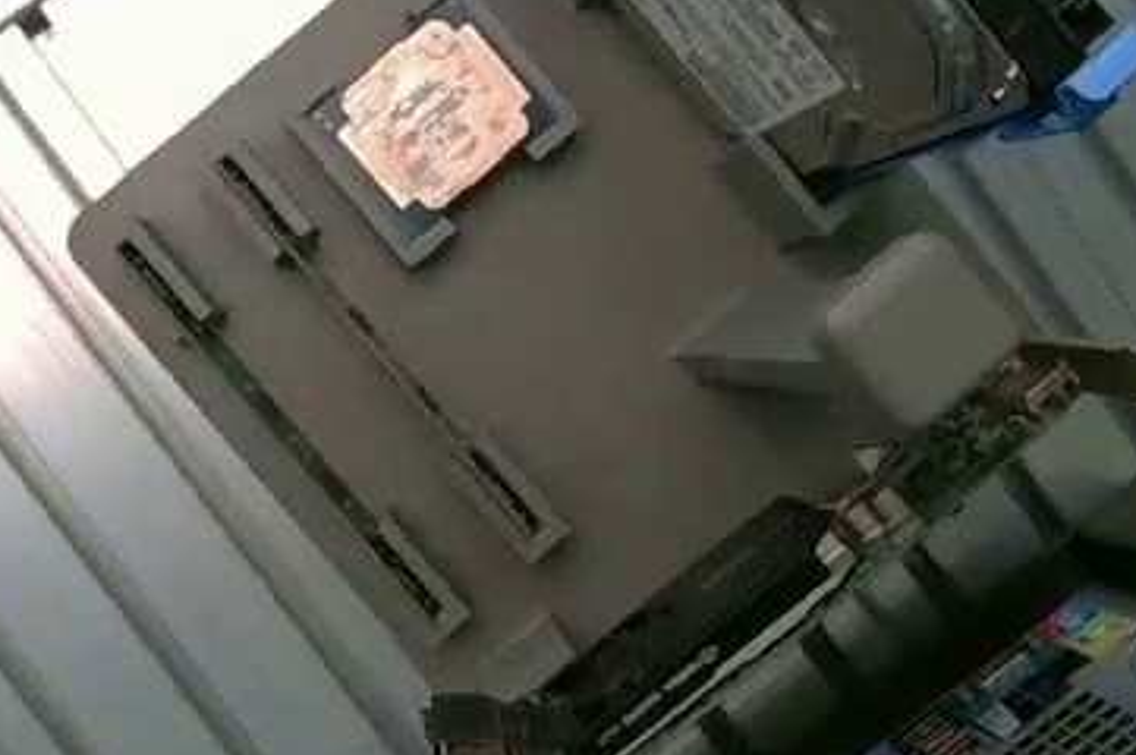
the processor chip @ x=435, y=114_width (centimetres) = 4.9
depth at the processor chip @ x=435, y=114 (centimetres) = 34.9
